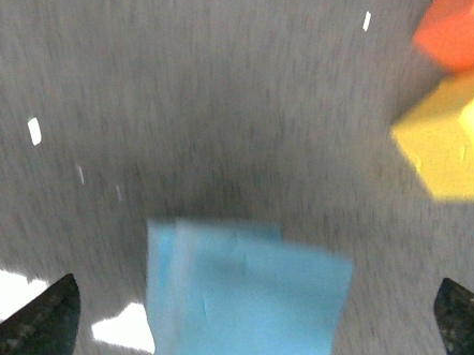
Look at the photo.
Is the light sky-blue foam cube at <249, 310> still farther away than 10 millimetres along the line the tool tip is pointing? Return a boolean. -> True
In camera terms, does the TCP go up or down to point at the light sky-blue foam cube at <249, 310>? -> down
